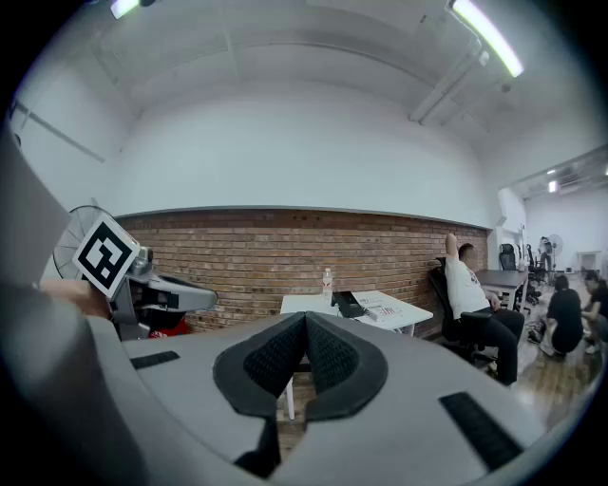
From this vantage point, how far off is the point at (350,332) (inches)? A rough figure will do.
3 in
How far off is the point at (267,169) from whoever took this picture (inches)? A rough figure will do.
41 in
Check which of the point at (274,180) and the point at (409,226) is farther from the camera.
the point at (409,226)
